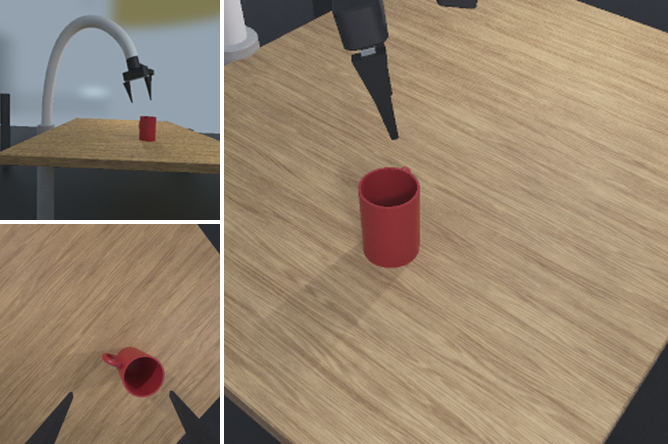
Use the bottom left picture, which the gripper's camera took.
Counting only the direction the gripper points, the mug at x=138, y=371 is ahead of the jaw tips by 16 cm.
In the photo, the mug at x=138, y=371 is found to the right of the gripper.
